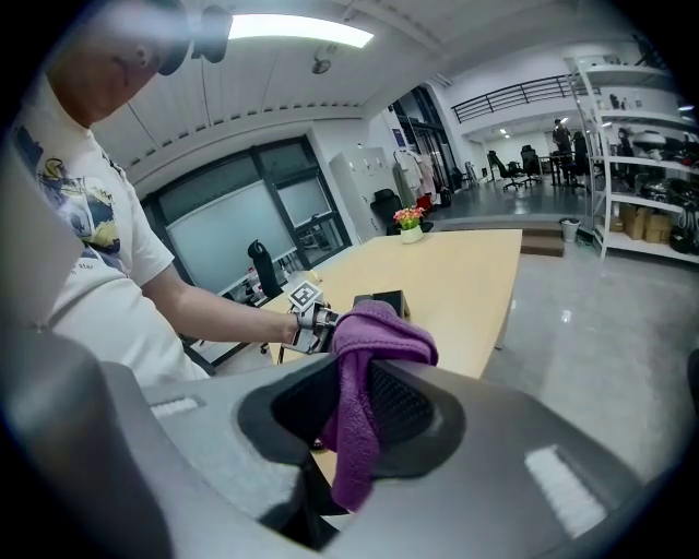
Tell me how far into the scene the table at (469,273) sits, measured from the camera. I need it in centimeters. ~45.9 centimeters
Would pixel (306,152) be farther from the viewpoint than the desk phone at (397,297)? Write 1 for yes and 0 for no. 1
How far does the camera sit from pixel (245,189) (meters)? ~1.955 meters
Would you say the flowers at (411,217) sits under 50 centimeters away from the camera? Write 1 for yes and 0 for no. 0
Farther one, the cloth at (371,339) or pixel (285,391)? The cloth at (371,339)
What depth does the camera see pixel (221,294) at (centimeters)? ~194.3 centimeters
